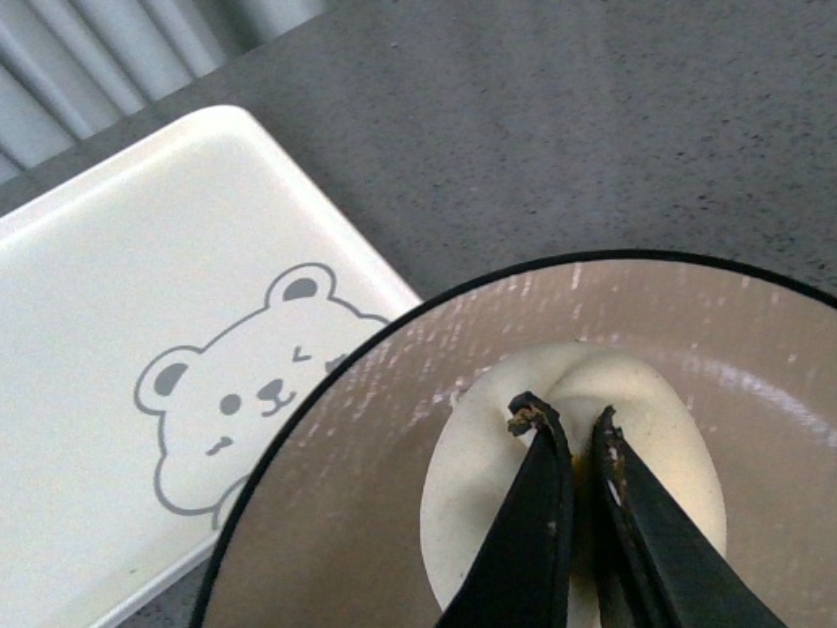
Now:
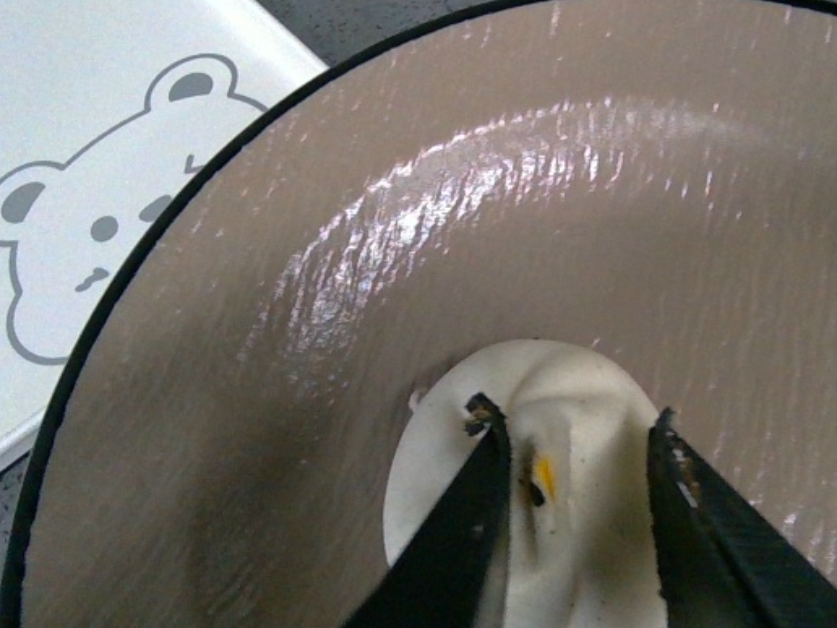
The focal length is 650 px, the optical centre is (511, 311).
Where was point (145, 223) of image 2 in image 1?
[261, 402]
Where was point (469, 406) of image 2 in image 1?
moved
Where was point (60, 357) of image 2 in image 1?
[195, 509]
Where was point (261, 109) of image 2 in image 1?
[355, 314]
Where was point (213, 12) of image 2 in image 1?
[319, 228]
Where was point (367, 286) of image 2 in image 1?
hidden
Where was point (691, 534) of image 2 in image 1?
on the gripper
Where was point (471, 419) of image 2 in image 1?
moved
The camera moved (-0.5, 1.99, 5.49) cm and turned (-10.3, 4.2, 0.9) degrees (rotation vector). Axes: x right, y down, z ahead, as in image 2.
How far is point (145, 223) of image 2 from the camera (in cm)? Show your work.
In image 1: (261, 402)
Lens distortion: small
Without the rotation = (261, 402) rotated by (10.3, -4.2, -0.9) degrees = (208, 290)
Shift in y = 290 − 223 = 67 px
Pixels from centre = 290 − 311 = -21 px
Depth = (focal length × move down − pixels from centre × move ahead) ÷ shift = (650 × 1.99 − (-21) × 5.49) ÷ 67 = (1293.5 − (-115.29)) ÷ 67 = 1408.79 ÷ 67 = 21.0 cm
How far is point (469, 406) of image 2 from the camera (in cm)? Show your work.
In image 1: it moved, so can't triangulate
Depth ≈ 11.0 cm
